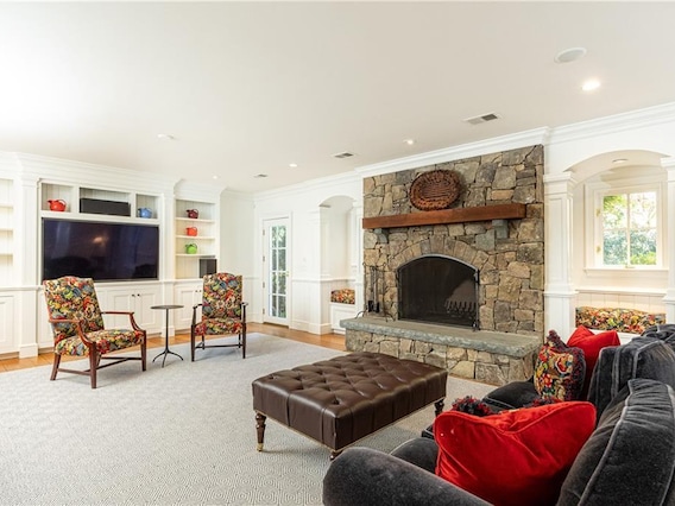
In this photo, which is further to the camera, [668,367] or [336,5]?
[336,5]

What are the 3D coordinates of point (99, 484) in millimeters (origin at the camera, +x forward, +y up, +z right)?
(2201, -1261, -1296)

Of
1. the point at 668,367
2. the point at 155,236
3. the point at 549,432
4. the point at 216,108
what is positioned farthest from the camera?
the point at 155,236

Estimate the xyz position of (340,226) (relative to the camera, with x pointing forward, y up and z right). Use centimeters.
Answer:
(695, 47, 6)

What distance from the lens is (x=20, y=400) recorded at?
350 cm

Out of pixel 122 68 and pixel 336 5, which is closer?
pixel 336 5

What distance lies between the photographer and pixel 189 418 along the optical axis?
3.08 metres

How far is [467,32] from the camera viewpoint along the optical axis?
2.27 metres

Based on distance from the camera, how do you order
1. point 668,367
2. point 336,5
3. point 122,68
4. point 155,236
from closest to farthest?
point 668,367 < point 336,5 < point 122,68 < point 155,236

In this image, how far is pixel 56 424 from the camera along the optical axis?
2.99m

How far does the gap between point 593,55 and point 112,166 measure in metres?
5.89

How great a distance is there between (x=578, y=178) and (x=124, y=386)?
201 inches

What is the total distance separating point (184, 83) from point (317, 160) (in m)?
2.45

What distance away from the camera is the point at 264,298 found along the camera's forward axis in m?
7.70

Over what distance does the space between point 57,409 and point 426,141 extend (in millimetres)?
4276

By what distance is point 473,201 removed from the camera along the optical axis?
4.45 m

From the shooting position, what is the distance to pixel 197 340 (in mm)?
5972

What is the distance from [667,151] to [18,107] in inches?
224

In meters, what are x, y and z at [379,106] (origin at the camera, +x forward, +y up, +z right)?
(3.40, 1.27, 0.37)

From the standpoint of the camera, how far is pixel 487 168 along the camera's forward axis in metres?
4.35

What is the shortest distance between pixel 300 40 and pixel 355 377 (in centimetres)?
215

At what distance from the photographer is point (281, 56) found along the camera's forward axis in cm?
259

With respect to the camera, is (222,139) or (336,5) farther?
(222,139)
